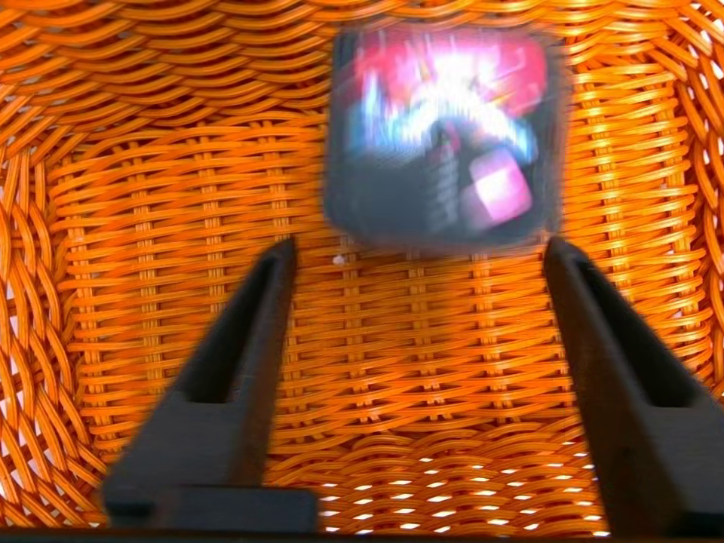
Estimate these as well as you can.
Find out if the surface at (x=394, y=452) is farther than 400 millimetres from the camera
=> No
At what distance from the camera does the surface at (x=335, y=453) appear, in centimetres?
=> Around 17.0 centimetres
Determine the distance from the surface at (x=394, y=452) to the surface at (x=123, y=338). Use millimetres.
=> Around 103 millimetres
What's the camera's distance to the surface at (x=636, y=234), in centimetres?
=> Around 16.9 centimetres
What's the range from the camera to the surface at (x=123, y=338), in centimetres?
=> Around 17.5 centimetres
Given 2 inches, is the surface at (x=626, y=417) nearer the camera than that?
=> No
